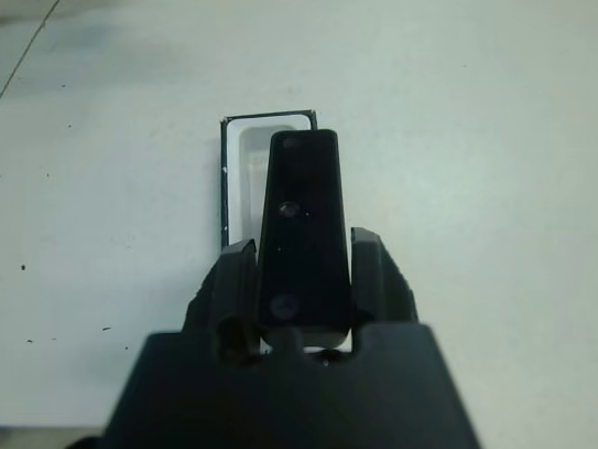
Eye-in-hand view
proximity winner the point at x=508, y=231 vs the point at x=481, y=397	The point at x=481, y=397.
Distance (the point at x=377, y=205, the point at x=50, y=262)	0.179 m.
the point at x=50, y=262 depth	0.171 m.
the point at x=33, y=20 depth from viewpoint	0.249 m.
